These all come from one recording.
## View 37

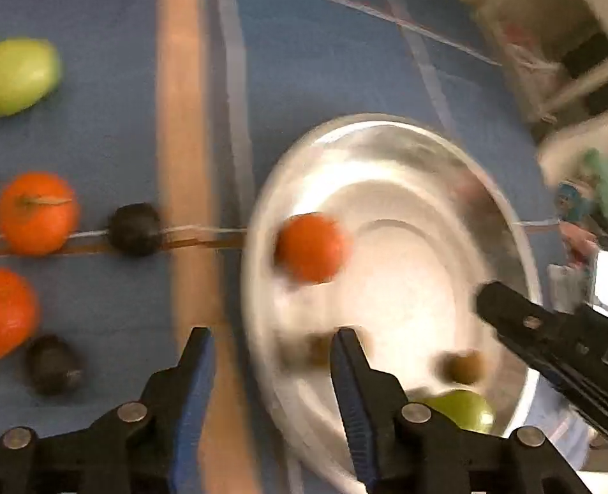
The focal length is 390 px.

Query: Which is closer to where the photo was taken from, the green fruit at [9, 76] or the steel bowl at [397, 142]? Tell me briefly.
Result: The green fruit, by the look of it.
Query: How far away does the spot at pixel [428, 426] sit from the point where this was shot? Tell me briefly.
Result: Roughly 0.073 metres.
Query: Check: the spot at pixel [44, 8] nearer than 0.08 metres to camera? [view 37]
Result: No.
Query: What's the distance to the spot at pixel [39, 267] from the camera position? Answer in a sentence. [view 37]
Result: Its depth is about 0.146 metres.
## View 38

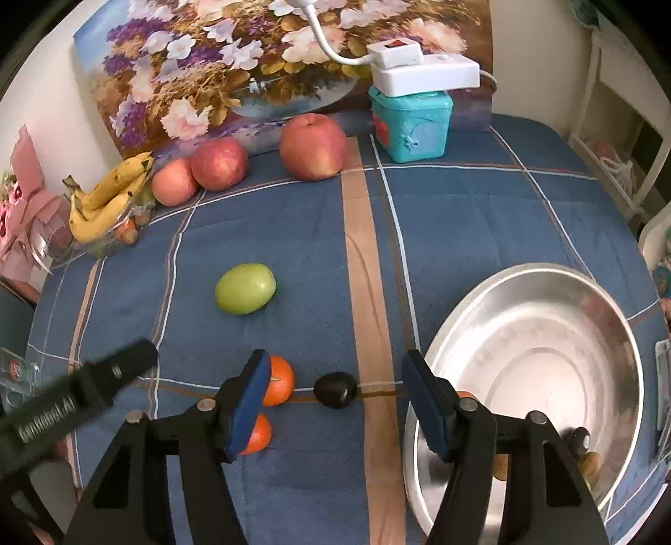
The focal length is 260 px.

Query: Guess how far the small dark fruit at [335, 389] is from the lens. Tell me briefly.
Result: Somewhere near 0.153 metres.
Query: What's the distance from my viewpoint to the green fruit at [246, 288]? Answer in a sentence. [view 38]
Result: The depth is 0.187 metres.
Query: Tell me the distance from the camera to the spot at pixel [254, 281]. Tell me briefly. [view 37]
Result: Roughly 0.162 metres.
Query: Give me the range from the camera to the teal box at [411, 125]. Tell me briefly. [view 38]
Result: 0.220 metres.
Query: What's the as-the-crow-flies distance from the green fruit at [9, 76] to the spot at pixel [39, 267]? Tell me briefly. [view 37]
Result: Roughly 0.091 metres in a straight line.
